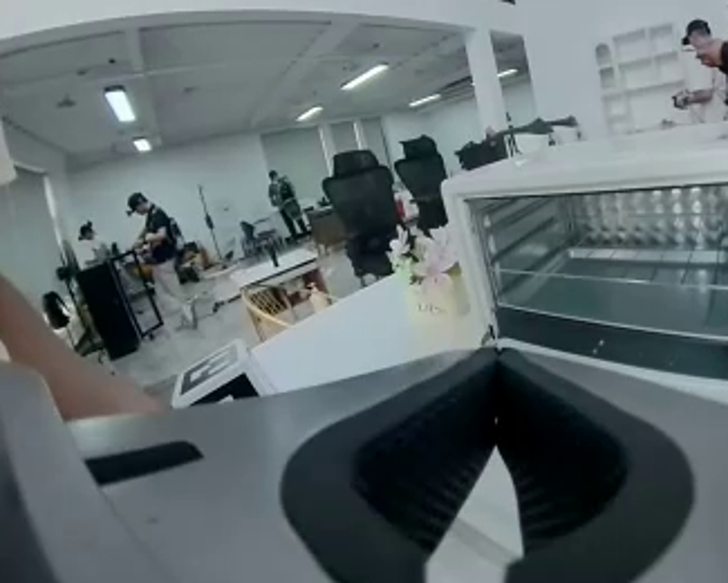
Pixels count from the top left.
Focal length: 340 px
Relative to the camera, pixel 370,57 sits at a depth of 13.1 ft.
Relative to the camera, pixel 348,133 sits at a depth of 21.2 ft.
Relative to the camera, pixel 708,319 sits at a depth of 0.7 ft.
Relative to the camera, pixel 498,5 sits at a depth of 9.1 ft.
